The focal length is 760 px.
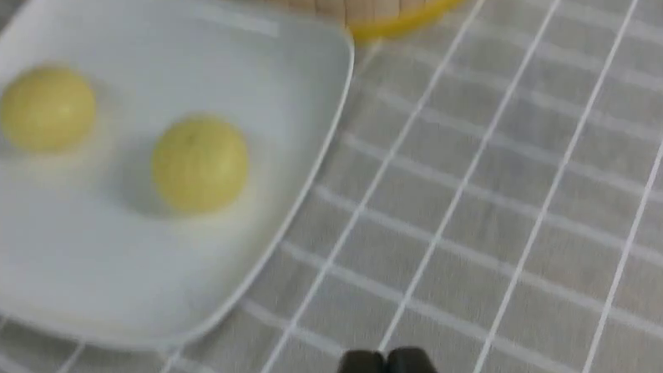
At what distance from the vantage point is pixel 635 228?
0.42 m

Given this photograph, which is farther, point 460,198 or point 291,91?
point 291,91

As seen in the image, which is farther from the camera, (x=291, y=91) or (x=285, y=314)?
(x=291, y=91)

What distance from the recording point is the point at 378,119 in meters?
0.49

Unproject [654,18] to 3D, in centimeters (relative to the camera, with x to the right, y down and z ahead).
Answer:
(22.2, -11.6, 52.2)

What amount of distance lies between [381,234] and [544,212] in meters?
0.10

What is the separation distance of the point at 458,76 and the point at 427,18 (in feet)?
0.17

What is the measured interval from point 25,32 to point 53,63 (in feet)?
0.10

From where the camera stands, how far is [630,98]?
0.48 meters

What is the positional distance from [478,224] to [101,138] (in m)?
0.24

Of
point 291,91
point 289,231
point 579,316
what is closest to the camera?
point 579,316

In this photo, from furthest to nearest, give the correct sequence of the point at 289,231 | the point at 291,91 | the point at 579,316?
the point at 291,91
the point at 289,231
the point at 579,316

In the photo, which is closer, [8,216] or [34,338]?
[34,338]

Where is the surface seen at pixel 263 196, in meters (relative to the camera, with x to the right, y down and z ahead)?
(-0.040, 0.006, 0.445)

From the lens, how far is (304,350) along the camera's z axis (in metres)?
0.39

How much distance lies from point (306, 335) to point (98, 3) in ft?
0.96

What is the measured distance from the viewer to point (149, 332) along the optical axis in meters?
0.39

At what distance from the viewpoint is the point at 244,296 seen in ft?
1.36

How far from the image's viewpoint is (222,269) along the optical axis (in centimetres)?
41.4

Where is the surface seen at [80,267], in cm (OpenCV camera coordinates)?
(-13.9, 4.5, 42.5)

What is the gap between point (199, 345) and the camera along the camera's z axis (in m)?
0.40

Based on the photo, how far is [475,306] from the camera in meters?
0.40

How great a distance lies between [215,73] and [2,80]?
0.14 m
